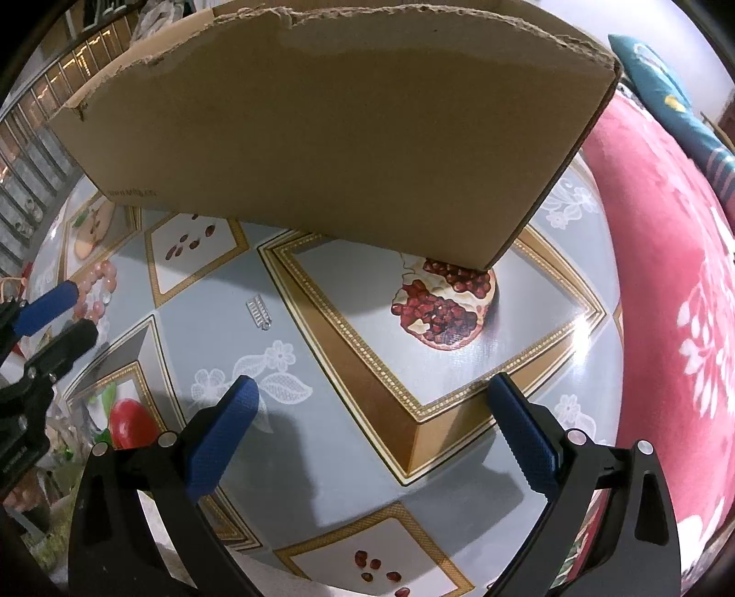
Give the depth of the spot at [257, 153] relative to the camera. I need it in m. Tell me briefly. The spot at [257, 153] appears at a camera distance of 0.084 metres.
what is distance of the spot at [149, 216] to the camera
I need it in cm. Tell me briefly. The range from the camera to the spot at [149, 216] is 14.1 centimetres.
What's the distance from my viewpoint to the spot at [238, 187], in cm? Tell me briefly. In this image, the depth of the spot at [238, 187] is roughly 10.7 centimetres.
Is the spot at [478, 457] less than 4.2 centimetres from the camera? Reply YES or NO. NO.
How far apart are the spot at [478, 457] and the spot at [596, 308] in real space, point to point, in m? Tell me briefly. The estimated distance from the spot at [596, 308] to the spot at [478, 457] is 0.095 metres.
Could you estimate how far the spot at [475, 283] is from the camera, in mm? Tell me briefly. From where the picture was taken, the spot at [475, 283] is about 124 millimetres away.
